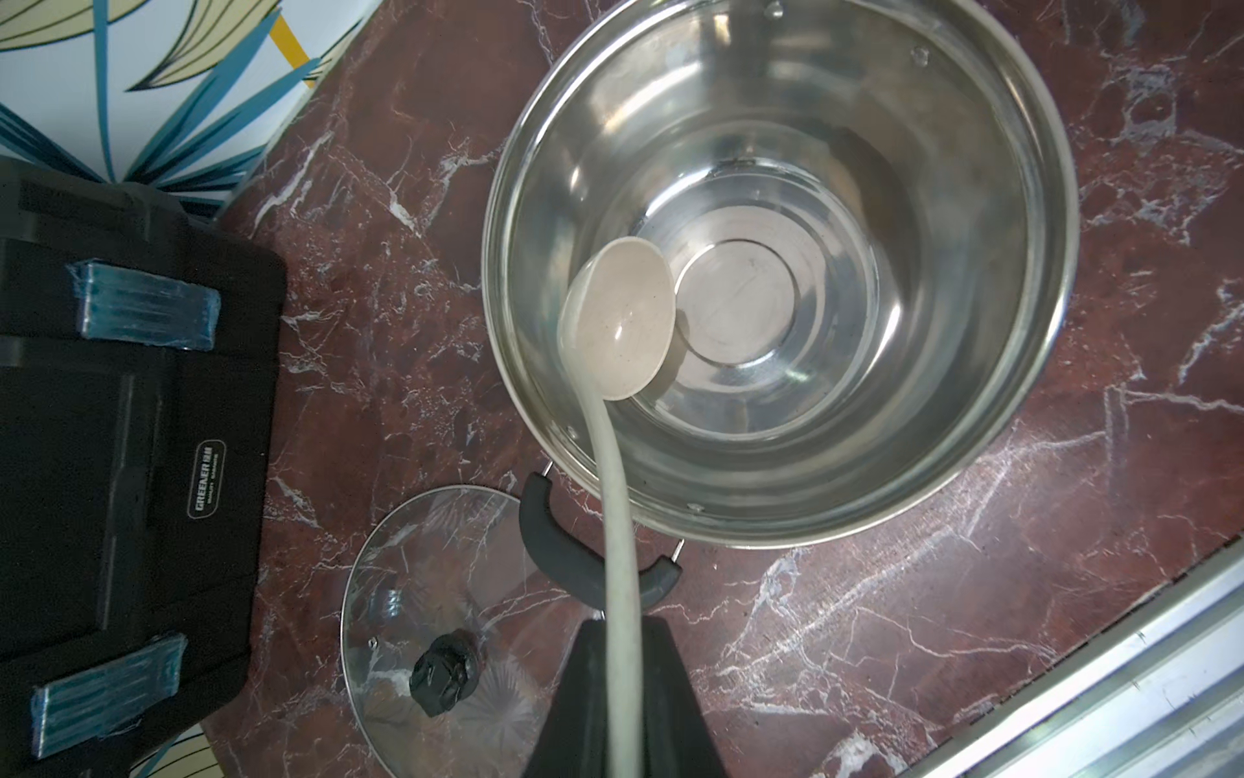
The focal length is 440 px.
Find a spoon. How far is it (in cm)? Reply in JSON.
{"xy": [622, 316], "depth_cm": 25.6}
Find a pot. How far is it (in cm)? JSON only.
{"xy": [976, 323], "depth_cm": 20.6}
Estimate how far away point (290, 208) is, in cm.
42.0
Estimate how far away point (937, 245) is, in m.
0.235
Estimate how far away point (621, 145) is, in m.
0.265
